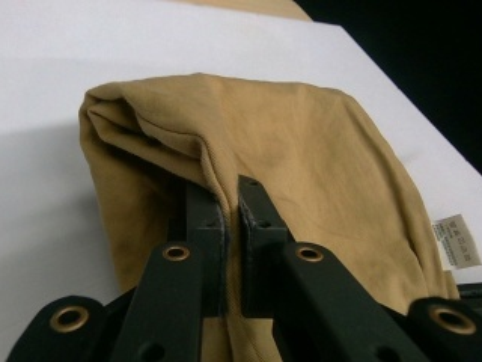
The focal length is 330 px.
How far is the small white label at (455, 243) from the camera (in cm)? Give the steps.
Physical span ≈ 2.5 cm
Edge pixels: (448, 217), (463, 268)
Span in the image = √((463 − 448)² + (268 − 217)²) = 53 px
Depth = focal length × physical span ÷ span in the image = 330 × 2.5 ÷ 53 = 15.6 cm
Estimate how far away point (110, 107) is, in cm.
11.7
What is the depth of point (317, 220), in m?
0.164
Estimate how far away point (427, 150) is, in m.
0.367
